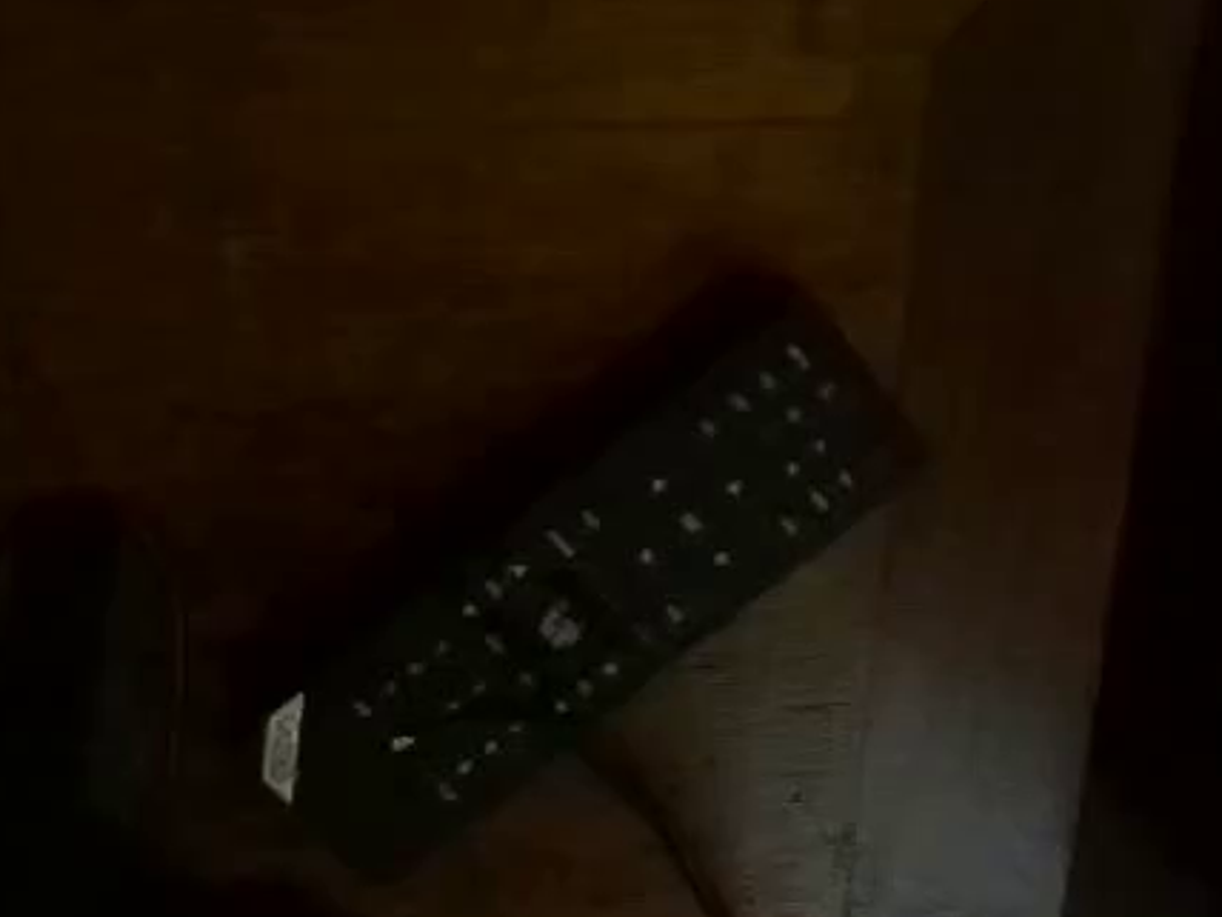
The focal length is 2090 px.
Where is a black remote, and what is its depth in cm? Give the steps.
Location: (752, 464)
Opposite edges: (303, 818), (867, 366)
Size in the image = √((867 − 303)² + (818 − 366)²) = 723 px
Real size ≈ 16.1 cm
Depth = focal length × real size ÷ size in the image = 2090 × 16.1 ÷ 723 = 46.5 cm
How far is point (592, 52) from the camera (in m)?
0.434
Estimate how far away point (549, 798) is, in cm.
50.6
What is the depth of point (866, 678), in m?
0.507
